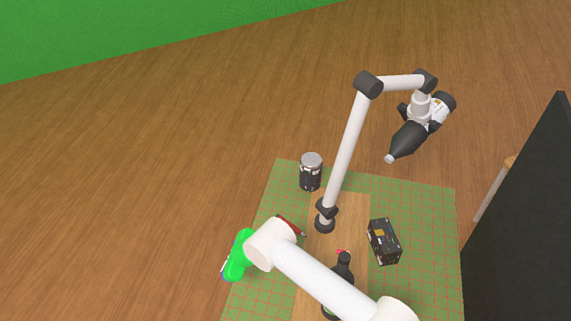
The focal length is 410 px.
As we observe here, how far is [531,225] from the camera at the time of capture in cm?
121.4

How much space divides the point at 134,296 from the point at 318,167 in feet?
3.78

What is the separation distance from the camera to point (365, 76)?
1.03 metres

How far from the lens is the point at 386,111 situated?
2.87 metres

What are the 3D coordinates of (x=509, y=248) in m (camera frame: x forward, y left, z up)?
(1.337, -0.717, -0.282)

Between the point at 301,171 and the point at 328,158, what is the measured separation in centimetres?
111.3

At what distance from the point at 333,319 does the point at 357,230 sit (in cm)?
33.3

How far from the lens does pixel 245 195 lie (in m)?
2.35

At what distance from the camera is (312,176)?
145.8 cm

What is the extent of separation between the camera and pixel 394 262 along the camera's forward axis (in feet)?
4.33

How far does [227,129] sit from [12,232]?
4.516 feet

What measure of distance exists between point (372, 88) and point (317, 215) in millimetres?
553

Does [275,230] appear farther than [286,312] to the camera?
No

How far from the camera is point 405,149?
1.33m

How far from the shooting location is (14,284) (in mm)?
1964

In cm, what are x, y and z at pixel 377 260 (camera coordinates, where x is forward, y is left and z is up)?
(132.9, -29.7, -32.2)

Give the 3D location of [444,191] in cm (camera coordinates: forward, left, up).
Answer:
(154.1, -59.3, -11.4)

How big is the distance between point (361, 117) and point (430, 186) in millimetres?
611

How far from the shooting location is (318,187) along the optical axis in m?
1.53
